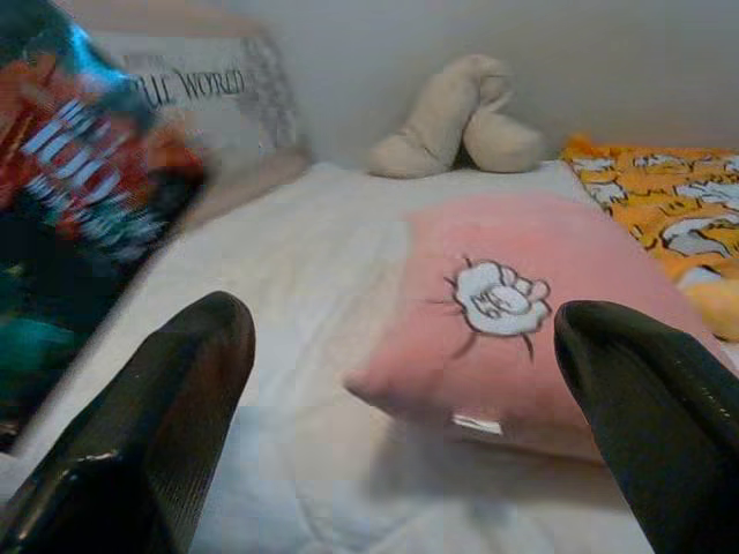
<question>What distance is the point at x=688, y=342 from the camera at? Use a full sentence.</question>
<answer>Seen from the camera, the point at x=688, y=342 lies at a depth of 7.4 cm.</answer>
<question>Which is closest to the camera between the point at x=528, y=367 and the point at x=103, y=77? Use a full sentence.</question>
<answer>Between the point at x=528, y=367 and the point at x=103, y=77, the lens is nearest to the point at x=103, y=77.</answer>
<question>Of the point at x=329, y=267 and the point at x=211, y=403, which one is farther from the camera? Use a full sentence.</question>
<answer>Of the pair the point at x=211, y=403 and the point at x=329, y=267, the one farther out is the point at x=329, y=267.</answer>
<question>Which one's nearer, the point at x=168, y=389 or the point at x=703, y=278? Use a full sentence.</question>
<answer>Comparing how far the point at x=168, y=389 and the point at x=703, y=278 are from the camera, the nearer is the point at x=168, y=389.</answer>
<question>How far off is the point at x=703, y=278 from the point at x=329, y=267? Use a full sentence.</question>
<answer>The estimated distance from the point at x=703, y=278 to the point at x=329, y=267 is 49.3 cm.</answer>
